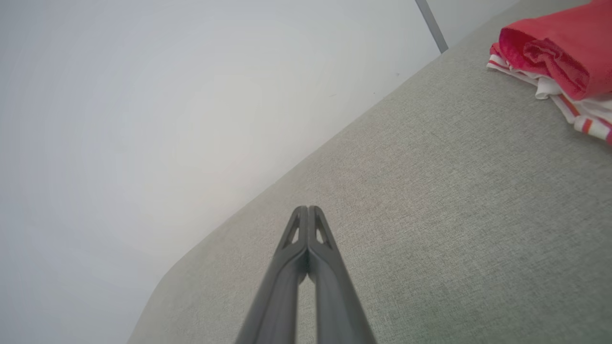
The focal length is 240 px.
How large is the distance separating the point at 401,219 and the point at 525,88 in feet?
0.550

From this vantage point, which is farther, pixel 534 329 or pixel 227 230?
pixel 227 230

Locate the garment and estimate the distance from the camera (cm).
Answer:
(559, 52), 16.6 cm

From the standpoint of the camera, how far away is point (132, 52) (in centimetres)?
47.3

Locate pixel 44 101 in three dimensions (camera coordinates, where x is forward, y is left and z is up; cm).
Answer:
(48.5, 57.1, 15.4)

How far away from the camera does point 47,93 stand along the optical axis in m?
0.479

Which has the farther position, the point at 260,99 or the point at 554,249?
the point at 260,99

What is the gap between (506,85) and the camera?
0.227 meters

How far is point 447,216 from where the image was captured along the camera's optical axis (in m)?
0.184

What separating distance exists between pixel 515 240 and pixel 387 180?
12.0 cm

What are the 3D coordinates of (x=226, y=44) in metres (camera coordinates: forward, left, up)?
(0.497, 0.166, 0.271)

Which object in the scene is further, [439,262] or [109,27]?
[109,27]

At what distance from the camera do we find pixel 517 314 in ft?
0.409

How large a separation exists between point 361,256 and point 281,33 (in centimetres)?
48.0

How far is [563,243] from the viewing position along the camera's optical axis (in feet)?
0.420

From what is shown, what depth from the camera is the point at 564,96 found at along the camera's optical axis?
0.175m

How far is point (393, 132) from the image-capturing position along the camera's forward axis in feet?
0.983

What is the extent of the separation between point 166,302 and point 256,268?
306 mm
